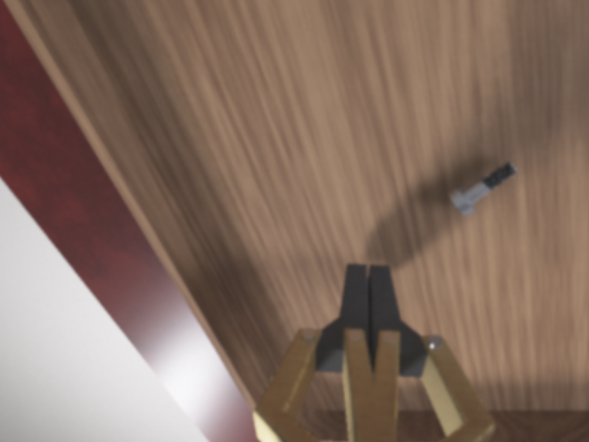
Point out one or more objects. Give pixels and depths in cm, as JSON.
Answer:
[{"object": "tray", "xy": [444, 56], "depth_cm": 10.2}, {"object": "bolt", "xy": [480, 189], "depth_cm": 11.0}]

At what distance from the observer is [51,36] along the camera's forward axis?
127 millimetres

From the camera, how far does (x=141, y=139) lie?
15.3 cm

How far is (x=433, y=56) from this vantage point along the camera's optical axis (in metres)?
0.103

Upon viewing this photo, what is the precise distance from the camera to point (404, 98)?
4.40 inches

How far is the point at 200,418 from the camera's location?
262mm

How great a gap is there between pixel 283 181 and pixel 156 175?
57 mm

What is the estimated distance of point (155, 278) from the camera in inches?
7.87

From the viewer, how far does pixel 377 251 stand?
5.70 inches

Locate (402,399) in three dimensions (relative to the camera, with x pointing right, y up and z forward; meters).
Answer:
(0.062, -0.099, 0.187)

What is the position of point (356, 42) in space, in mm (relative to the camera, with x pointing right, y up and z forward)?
(21, 59, 108)

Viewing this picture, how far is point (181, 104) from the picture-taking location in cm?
13.9

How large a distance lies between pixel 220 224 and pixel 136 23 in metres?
0.082
